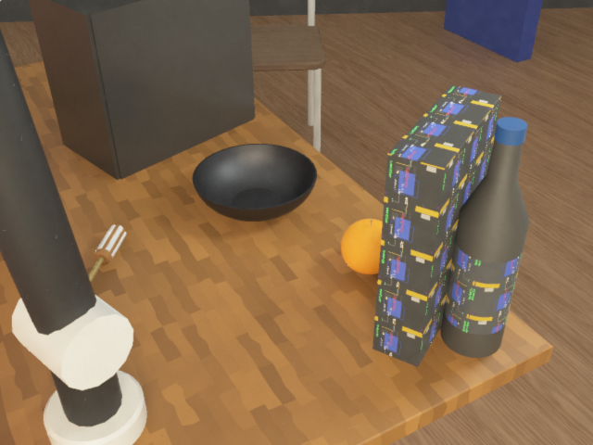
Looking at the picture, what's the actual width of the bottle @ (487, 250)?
7.2 centimeters
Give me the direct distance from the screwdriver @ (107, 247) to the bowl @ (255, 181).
28.8 centimeters
